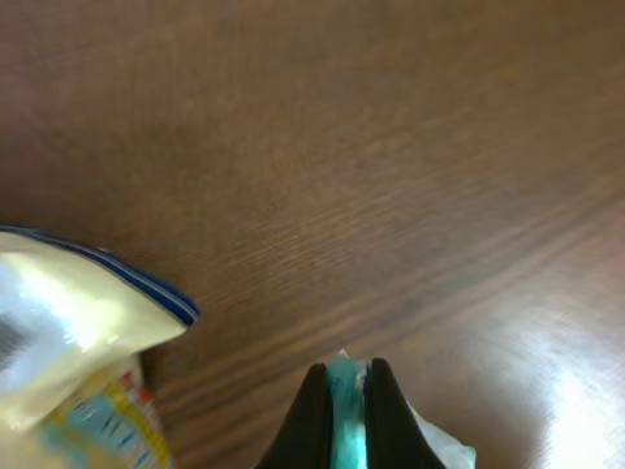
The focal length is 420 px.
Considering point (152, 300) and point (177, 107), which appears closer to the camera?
point (152, 300)

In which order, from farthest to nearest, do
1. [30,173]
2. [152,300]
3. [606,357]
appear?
1. [606,357]
2. [30,173]
3. [152,300]

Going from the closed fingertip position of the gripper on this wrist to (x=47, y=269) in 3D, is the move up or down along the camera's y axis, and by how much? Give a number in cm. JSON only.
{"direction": "up", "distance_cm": 2.4}

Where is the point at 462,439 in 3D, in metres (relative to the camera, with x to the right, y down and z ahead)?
(0.074, 0.101, 0.201)

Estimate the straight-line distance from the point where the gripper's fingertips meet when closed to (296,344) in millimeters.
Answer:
104

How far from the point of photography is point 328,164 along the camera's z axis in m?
0.211

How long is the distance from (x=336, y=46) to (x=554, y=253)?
0.164 m

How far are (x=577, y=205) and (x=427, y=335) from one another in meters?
0.120

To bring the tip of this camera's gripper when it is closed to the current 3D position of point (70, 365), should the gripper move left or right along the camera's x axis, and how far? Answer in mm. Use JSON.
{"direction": "left", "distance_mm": 82}

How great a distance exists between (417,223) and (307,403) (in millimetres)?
153

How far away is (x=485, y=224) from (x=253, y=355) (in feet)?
0.444

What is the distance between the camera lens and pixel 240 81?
0.691 feet

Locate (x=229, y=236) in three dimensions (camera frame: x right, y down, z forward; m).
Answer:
(-0.037, 0.001, 0.199)

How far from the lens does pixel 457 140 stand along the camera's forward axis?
0.224 m

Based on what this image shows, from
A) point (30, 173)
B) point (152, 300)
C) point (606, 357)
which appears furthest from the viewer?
point (606, 357)

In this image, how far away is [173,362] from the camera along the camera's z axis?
0.187 meters

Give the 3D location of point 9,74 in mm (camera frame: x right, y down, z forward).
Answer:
(-130, -69, 196)

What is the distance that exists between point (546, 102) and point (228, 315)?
0.214 meters

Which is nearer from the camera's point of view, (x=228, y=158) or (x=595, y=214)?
(x=228, y=158)

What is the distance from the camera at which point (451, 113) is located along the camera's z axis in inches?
8.89

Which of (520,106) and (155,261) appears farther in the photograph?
(520,106)

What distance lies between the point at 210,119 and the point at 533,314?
0.193 m

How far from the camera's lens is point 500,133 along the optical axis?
229 mm

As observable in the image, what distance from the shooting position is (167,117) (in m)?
0.203

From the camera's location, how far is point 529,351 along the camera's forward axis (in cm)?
21.2

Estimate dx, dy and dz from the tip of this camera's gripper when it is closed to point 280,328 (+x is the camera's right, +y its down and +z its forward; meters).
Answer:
(-0.023, 0.009, 0.101)

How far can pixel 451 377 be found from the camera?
8.03 inches
